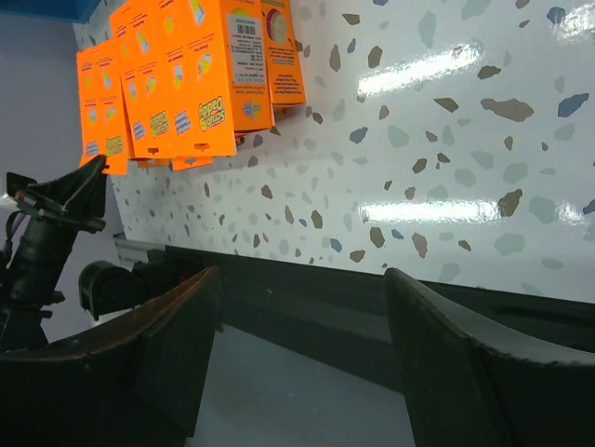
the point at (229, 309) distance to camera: 528 mm
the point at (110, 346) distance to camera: 67 mm
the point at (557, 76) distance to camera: 204 mm
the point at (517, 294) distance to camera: 248 mm
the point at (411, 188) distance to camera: 286 mm
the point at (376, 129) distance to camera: 294 mm
